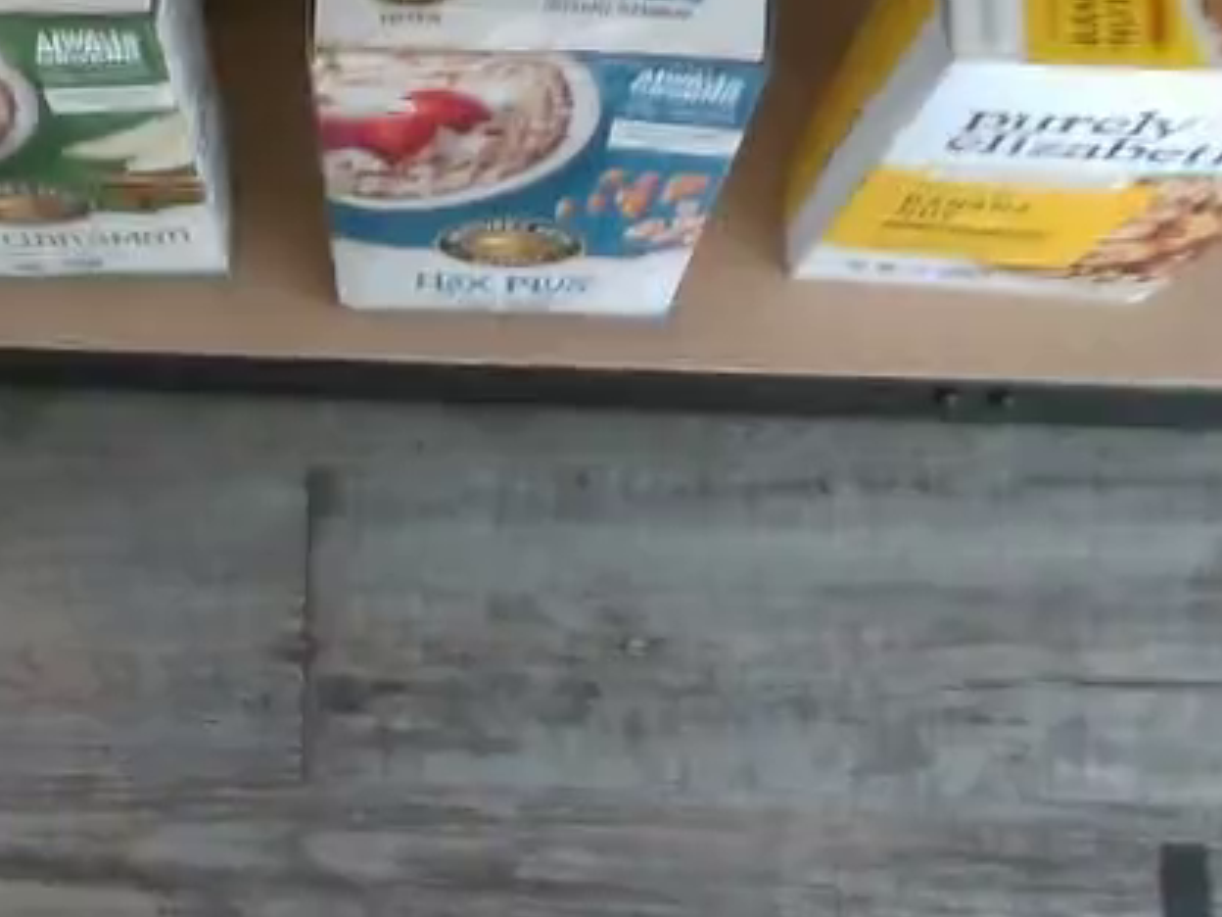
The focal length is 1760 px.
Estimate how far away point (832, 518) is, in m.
0.731
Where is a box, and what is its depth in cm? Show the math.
Pixel: (547, 27)
Edges: (314, 75), (758, 89)
Span in pixels = sqrt((758 - 314)^2 + (89 - 75)^2) = 444 px
Physical span ≈ 12.1 cm
Depth = focal length * physical span / span in pixels = 1760 * 12.1 / 444 = 48.0 cm
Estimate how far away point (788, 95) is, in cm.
68.3
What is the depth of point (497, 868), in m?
0.712
